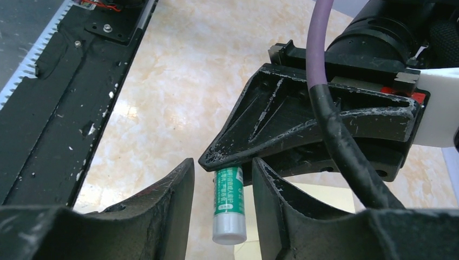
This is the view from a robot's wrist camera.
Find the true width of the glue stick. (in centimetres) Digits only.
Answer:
1.8
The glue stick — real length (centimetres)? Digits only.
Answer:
4.5
